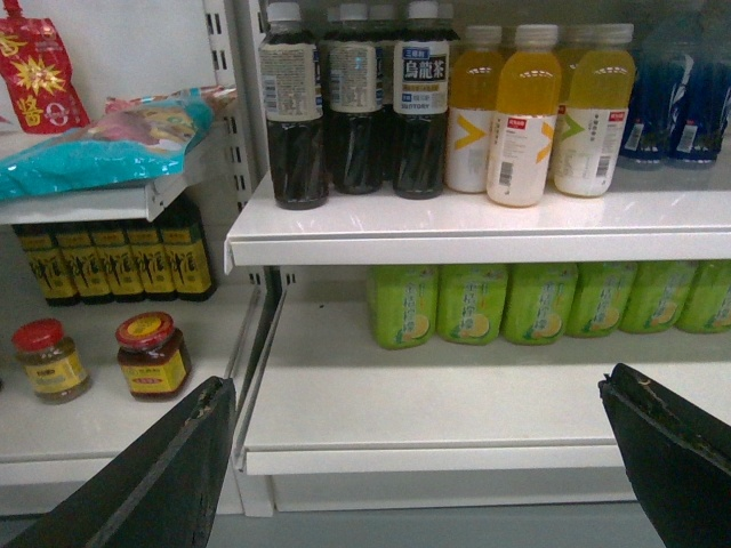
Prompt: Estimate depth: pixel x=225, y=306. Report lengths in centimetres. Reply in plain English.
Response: Pixel x=225, y=306 has a depth from the camera of 83.6 centimetres.

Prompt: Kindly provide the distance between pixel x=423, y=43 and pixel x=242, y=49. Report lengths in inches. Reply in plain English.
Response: Going straight from pixel x=423, y=43 to pixel x=242, y=49 covers 14.5 inches.

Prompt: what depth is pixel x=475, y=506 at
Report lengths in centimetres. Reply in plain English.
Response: Along the camera's viewing axis, pixel x=475, y=506 is 68.5 centimetres out.

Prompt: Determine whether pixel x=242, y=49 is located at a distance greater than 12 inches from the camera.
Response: Yes.

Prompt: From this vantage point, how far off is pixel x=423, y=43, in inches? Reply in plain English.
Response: Looking through the camera, pixel x=423, y=43 is about 18.7 inches away.

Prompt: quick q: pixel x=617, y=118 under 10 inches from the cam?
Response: No.

